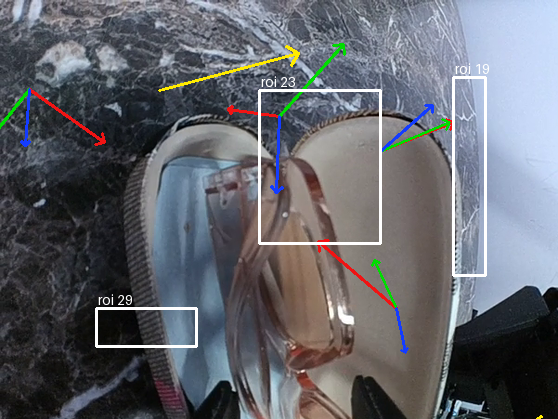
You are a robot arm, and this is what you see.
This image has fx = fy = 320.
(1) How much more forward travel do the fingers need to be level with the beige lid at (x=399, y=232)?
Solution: 22 mm
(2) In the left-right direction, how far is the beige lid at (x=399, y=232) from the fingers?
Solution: 31 mm to the right
